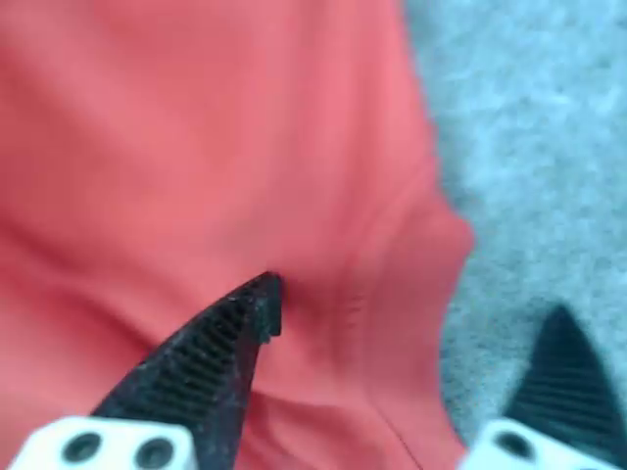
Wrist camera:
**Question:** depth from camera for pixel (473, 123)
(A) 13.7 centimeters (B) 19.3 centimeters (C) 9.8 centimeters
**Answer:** C

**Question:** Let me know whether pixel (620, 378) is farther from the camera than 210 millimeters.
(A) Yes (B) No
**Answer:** B

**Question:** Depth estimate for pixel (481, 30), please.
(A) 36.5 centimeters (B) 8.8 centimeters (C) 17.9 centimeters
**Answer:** B

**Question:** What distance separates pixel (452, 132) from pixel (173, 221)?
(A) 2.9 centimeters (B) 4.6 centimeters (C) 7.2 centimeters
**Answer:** C

